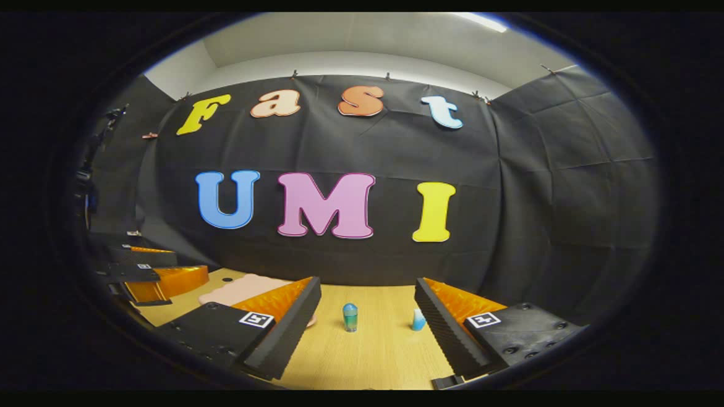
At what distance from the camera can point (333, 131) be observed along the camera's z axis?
0.67m

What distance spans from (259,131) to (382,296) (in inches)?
36.45

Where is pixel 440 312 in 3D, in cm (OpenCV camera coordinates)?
(4.3, 6.7, 7.8)

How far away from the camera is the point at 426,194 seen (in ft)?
2.30

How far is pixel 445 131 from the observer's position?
688mm

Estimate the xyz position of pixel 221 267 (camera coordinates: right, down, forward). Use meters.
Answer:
(-0.747, 0.361, 0.703)

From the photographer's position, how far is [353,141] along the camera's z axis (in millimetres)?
675

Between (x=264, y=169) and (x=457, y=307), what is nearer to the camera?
(x=457, y=307)

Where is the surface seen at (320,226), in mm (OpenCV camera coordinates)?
(-157, 99, 693)

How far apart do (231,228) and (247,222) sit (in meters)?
0.11

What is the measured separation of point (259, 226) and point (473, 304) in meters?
0.78

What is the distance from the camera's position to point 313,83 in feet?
2.17

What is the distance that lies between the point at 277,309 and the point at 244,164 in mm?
780

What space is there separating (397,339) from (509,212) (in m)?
0.77

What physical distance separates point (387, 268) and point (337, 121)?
705 millimetres

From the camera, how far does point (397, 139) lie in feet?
2.24

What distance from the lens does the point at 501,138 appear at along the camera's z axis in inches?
26.98

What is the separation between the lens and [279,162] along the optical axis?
0.67 metres

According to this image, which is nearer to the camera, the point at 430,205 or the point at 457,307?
the point at 457,307

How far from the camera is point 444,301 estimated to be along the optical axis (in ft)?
0.30
